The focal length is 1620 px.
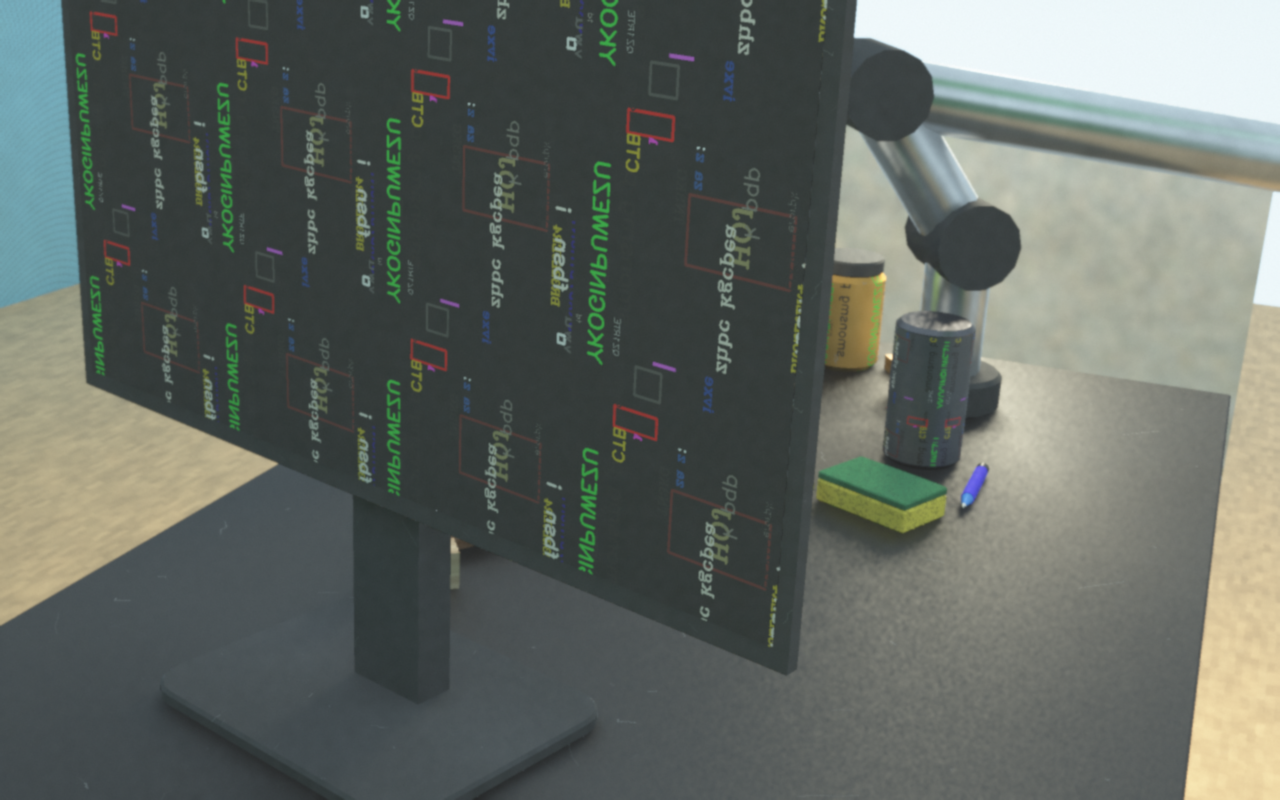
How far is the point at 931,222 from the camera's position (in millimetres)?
1440

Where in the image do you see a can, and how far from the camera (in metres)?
(928, 389), 1.330 metres

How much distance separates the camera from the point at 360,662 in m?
0.96

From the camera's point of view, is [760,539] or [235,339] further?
[235,339]

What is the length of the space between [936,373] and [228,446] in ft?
9.24

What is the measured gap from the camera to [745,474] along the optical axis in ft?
2.38

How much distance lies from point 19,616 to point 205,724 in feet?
0.65

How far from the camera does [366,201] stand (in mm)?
848

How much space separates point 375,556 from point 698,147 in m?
0.35

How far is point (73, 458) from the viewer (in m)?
3.74

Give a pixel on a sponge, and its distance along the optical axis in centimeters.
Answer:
(881, 494), 123.4 centimeters

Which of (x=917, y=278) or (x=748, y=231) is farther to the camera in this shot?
(x=917, y=278)

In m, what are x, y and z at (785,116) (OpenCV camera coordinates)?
(0.060, -0.117, 0.669)

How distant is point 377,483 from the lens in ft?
2.94

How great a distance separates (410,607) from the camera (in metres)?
0.92

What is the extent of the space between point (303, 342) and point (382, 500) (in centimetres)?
10.0

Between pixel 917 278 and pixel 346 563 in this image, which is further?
pixel 917 278

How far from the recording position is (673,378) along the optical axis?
2.428ft

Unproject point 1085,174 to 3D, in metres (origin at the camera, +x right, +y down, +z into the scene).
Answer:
(0.500, -0.253, 1.815)
